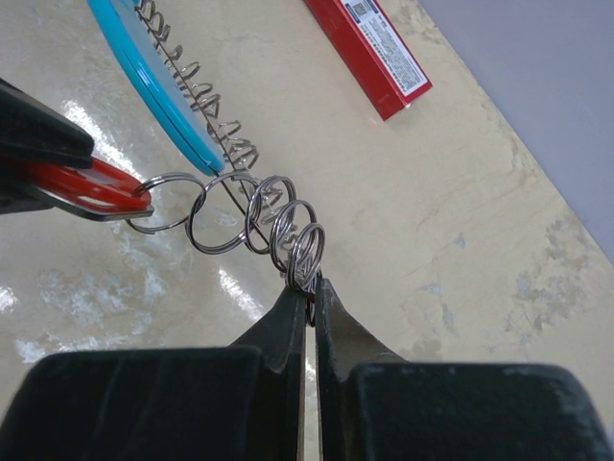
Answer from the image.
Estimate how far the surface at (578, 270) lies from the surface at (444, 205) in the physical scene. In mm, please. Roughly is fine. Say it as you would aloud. Two hundred thirty-three millimetres
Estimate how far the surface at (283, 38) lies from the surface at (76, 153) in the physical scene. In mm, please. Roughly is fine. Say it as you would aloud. Three hundred ninety-six millimetres
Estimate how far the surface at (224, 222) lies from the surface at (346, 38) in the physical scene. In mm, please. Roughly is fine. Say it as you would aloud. Two hundred thirty-seven millimetres
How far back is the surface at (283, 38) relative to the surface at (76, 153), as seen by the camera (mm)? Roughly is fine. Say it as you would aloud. Three hundred forty-two millimetres
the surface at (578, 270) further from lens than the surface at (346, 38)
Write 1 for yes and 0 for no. 1
